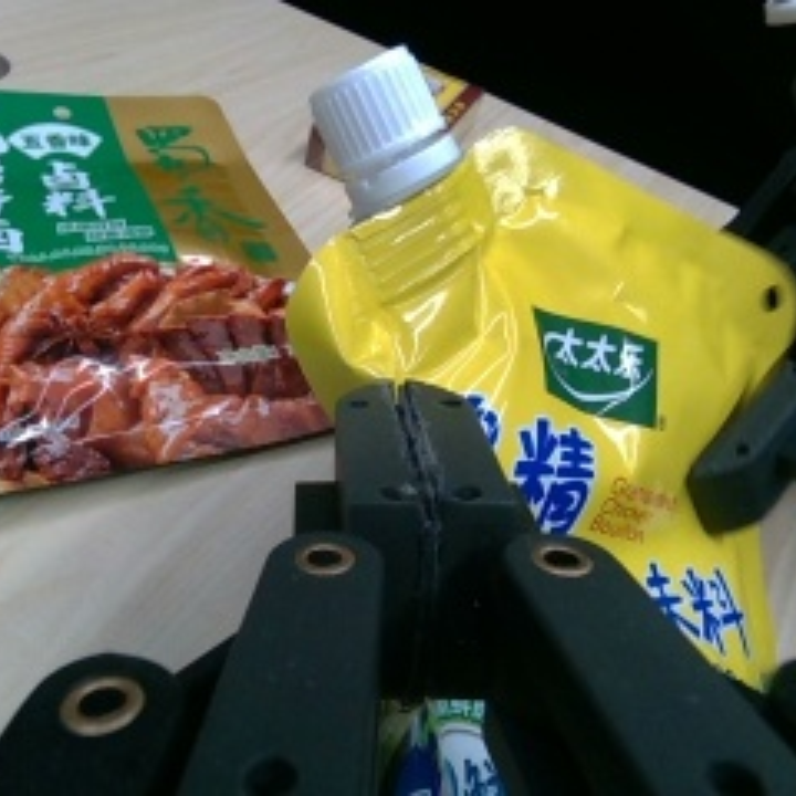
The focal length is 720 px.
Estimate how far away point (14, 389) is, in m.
0.225
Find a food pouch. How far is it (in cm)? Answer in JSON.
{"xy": [97, 253], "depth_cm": 27.9}
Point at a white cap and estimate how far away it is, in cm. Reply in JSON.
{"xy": [379, 124], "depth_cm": 12.8}
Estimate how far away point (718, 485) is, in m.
0.165
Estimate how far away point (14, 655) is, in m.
0.182
